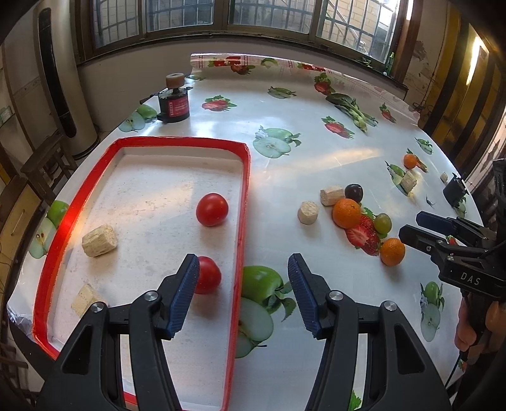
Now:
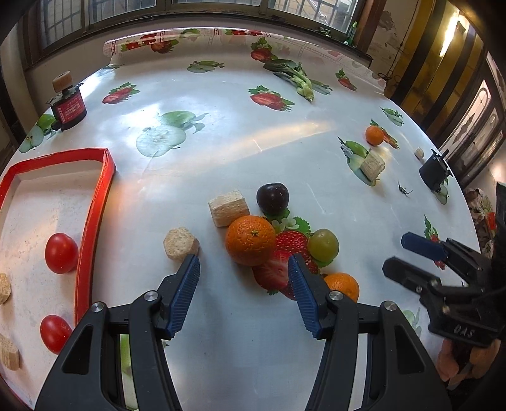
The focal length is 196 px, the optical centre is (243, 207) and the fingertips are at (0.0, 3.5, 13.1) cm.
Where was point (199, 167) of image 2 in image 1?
[305, 170]
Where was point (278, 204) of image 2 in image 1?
[357, 197]
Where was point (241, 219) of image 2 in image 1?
[343, 200]
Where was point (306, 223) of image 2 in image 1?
[371, 212]
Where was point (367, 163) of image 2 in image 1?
[405, 180]
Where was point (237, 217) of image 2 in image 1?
[339, 199]
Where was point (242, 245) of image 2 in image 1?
[347, 212]
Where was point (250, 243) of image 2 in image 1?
[352, 211]
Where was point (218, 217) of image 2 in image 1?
[329, 198]
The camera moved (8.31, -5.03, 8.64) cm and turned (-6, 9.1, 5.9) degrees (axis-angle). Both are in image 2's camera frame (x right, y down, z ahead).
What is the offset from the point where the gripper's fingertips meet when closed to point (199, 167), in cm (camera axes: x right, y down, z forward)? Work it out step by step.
Same point in image 1: (305, 170)
Lens distortion: too large to triangulate
Depth by eye ≈ 18.6 cm
Right of the camera ≈ -4.3 cm
Down from the camera ≈ -3.9 cm
From the fingertips = (right, down, depth) − fingertips = (-4.3, -3.9, 18.6) − (0.0, 3.5, 13.1) = (-4.3, -7.4, 5.5) cm
Between the fingers? no
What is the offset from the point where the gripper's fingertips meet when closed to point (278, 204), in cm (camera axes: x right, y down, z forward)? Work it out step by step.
Same point in image 1: (357, 197)
Lens distortion: too large to triangulate
Depth by eye ≈ 15.7 cm
Right of the camera = (x − centre x) × depth / focal length = (278 − 243) × 15.7 / 196 = 2.8 cm
Down from the camera = (y − centre y) × depth / focal length = (204 − 207) × 15.7 / 196 = -0.2 cm
From the fingertips = (right, down, depth) − fingertips = (2.8, -0.2, 15.7) − (0.0, 3.5, 13.1) = (2.8, -3.7, 2.6) cm
Between the fingers? no
